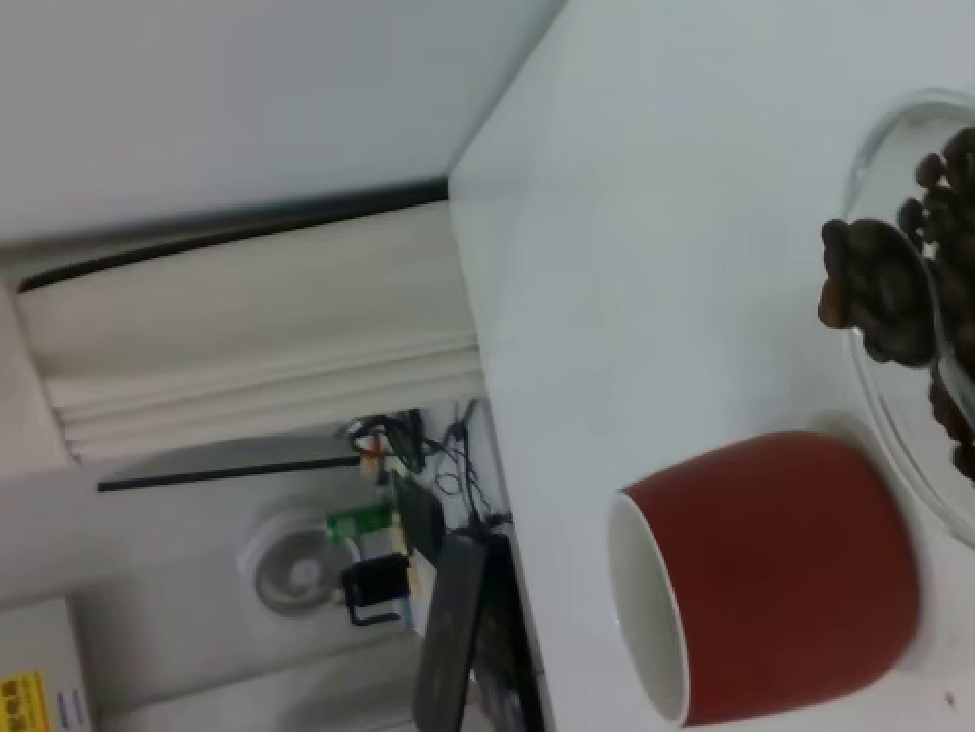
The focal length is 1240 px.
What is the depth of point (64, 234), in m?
0.999
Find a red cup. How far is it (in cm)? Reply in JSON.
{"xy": [761, 559], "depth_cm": 39.9}
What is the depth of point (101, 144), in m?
0.795
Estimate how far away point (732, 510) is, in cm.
40.6
